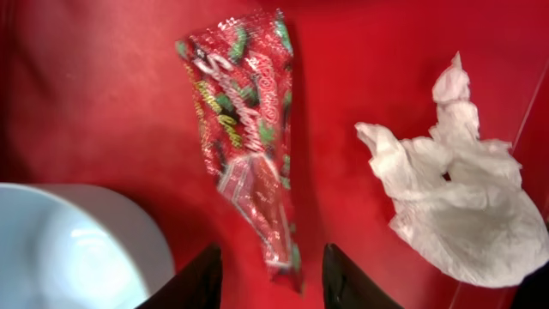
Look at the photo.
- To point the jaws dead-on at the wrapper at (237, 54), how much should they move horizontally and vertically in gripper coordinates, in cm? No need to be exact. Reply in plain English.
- The in-plane displacement from the gripper axis to the wrapper at (237, 54) amounts to 2 cm to the left and 6 cm up.
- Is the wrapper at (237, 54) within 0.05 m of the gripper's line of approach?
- no
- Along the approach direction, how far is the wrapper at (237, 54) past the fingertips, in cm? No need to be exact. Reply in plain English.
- Along the gripper's pointing direction, the wrapper at (237, 54) lies ahead of the fingertips by 7 cm.
